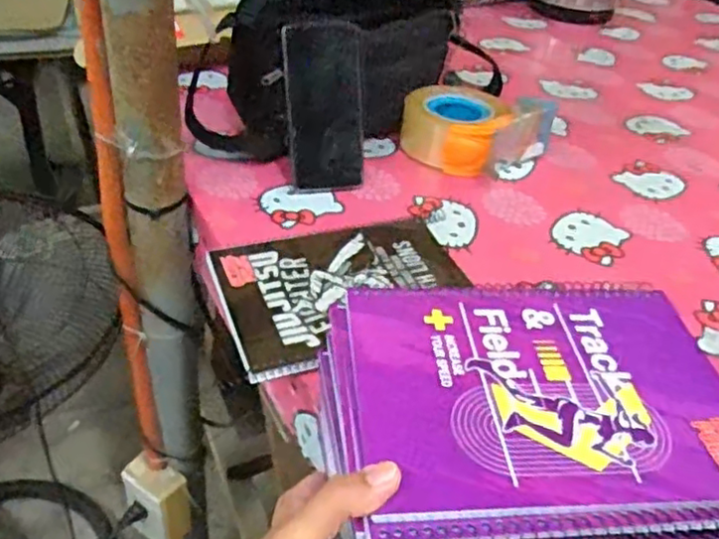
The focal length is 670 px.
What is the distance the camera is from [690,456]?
1.054 feet

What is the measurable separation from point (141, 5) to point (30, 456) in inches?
47.59

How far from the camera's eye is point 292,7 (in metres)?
0.656

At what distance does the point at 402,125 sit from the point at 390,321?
437 millimetres

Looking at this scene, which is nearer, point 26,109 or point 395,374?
point 395,374

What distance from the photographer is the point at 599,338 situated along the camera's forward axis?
381mm

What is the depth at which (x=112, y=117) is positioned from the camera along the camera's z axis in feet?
1.945

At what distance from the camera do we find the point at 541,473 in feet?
1.003

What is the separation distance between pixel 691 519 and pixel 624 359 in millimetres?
94

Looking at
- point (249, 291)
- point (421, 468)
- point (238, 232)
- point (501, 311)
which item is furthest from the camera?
point (238, 232)

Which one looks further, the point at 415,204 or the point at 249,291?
the point at 415,204

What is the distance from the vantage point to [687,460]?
0.320 meters

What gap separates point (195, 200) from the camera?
0.659 meters

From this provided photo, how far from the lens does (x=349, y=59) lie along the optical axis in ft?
2.207

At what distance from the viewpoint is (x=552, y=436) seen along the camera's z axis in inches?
12.75

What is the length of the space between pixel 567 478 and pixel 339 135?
0.461m

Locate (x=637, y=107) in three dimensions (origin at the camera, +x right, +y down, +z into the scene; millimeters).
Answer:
(387, -226, 944)

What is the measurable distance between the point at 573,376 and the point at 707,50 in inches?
40.56

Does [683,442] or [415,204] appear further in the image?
[415,204]

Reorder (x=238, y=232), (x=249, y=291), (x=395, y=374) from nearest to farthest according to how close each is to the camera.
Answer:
(x=395, y=374) → (x=249, y=291) → (x=238, y=232)

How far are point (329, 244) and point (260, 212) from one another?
97 millimetres

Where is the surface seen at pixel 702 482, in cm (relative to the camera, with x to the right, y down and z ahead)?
(15.6, 9.7, 30.9)

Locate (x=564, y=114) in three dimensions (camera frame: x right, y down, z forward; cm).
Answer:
(27.5, -20.8, 90.6)
